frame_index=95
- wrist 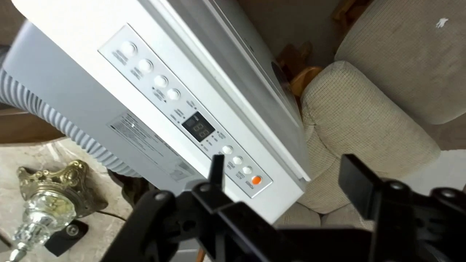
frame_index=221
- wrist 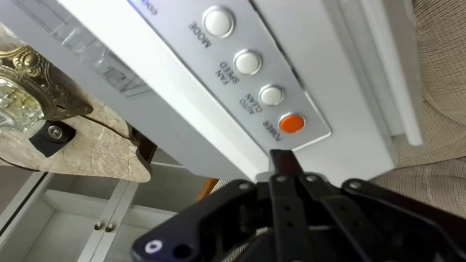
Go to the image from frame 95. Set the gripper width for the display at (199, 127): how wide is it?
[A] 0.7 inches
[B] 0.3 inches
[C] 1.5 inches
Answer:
[C]
